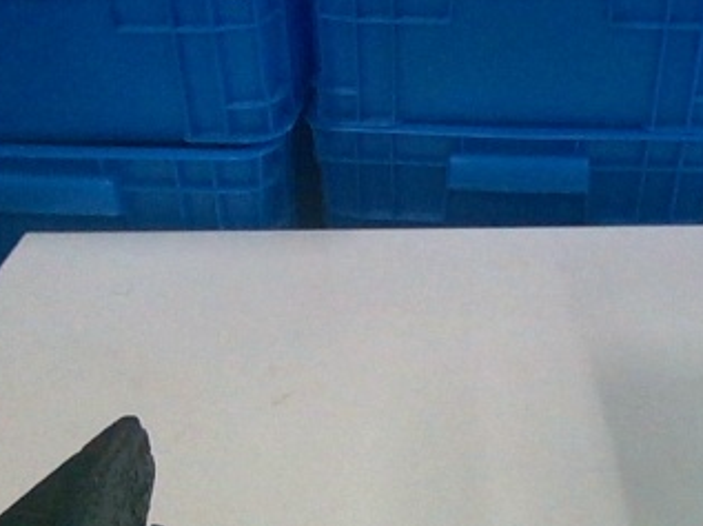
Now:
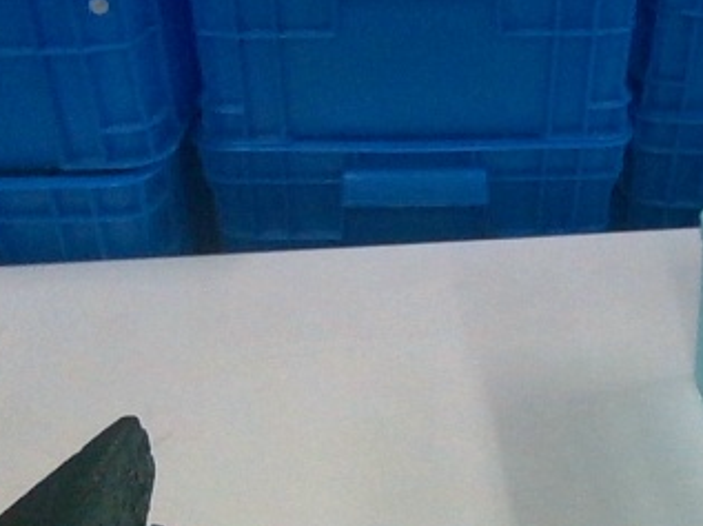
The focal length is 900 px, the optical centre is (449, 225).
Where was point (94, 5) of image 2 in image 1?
out of view
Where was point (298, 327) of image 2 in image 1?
[407, 301]
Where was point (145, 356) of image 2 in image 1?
[263, 321]
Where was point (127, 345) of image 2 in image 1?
[246, 310]
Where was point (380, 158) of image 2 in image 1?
[486, 143]
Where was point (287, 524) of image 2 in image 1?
[404, 483]
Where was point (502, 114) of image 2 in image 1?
[607, 104]
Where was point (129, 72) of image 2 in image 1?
[255, 51]
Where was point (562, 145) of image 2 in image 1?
[665, 137]
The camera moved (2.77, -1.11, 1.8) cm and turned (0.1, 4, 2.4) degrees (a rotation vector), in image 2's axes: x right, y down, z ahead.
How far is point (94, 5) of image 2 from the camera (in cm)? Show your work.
In image 1: out of view, so can't triangulate
Estimated depth ~ 52.9 cm
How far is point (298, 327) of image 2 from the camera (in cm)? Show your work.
In image 1: (407, 301)
Lens distortion: small
Corrected for the turn = (407, 301) rotated by (-0.1, -4, -2.4) degrees = (347, 306)
Shift in x = 347 - 298 = 49 px
Pixels from centre = 347 - 449 = -102 px
Depth = (focal length * move right - pixels from centre * move ahead) / shift = (900 * 2.77 - (-102) * 1.8) / 49 = (2493 - (-183.6)) / 49 = 2676.6 / 49 = 54.6 cm
